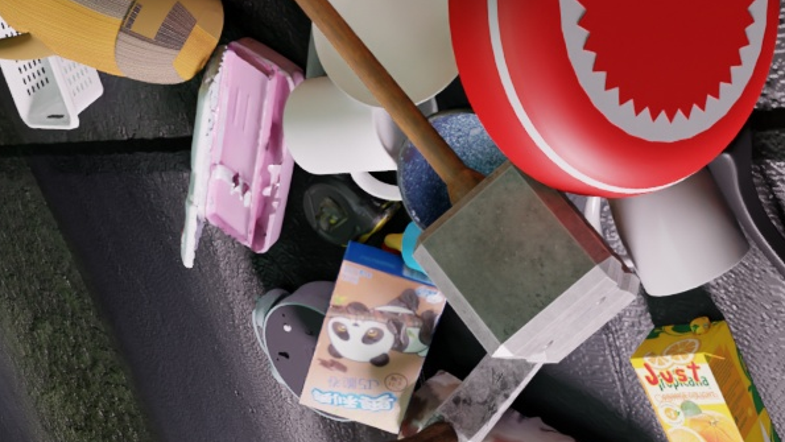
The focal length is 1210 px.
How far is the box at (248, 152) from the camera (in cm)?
99.8
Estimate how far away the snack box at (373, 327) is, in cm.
97.5
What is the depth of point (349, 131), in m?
0.866
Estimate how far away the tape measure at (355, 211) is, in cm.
97.1
